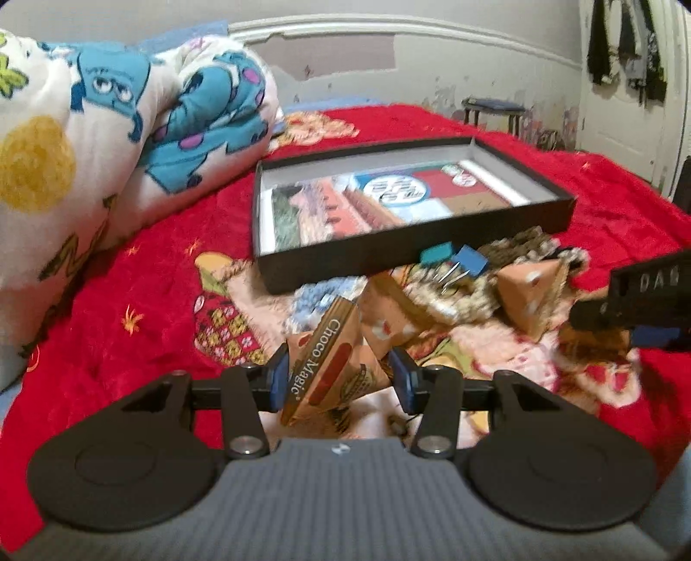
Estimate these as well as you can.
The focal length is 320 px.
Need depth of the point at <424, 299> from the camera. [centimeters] 21.6 centimeters, roughly.
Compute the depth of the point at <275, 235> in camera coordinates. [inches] 12.2 inches from the camera.
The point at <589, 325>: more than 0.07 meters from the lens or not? yes
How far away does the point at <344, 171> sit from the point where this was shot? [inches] Around 16.2 inches.
